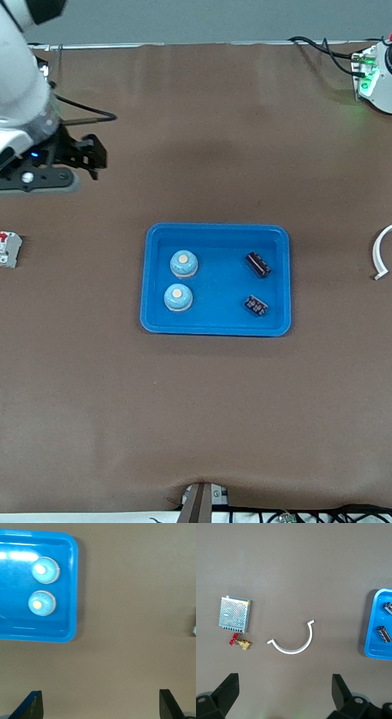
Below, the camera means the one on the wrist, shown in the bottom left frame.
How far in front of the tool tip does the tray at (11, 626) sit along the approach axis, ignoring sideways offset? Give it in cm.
36.4 centimeters
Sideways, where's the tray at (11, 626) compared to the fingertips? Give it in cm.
left 25.8 centimeters
